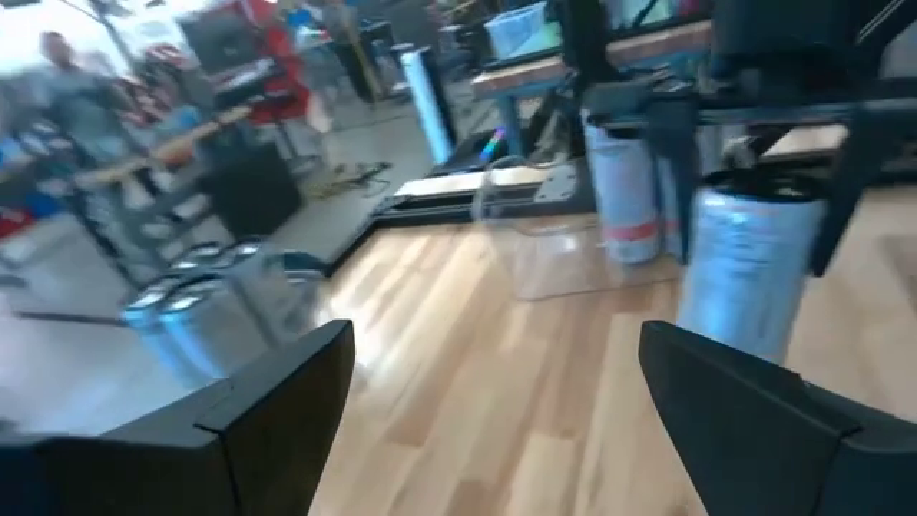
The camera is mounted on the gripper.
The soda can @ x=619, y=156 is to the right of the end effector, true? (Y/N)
Y
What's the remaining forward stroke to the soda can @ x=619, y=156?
Approximately 34.7 cm
